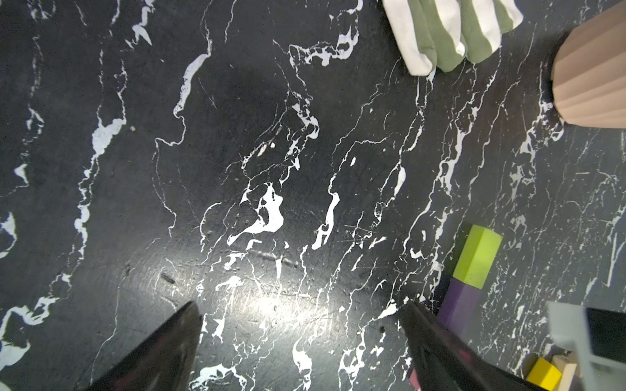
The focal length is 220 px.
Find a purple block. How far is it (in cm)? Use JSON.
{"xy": [455, 314], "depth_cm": 23.5}
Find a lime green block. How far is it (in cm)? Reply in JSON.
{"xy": [481, 246], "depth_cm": 23.4}
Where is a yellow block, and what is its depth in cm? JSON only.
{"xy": [544, 375], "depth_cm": 29.8}
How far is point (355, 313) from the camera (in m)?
0.221
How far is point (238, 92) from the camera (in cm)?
17.0
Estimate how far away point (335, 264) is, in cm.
20.8
